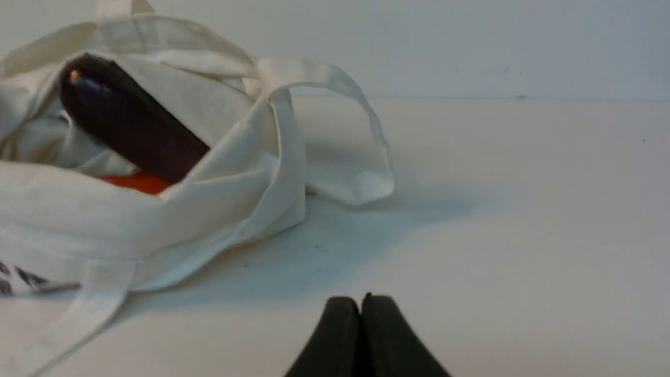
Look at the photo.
<question>Point to the bag, then give the depth in millimeters.</question>
<answer>(117, 218), 310 mm</answer>
<question>what depth is point (304, 322) at
Use millimeters.</question>
<answer>Around 340 mm.</answer>
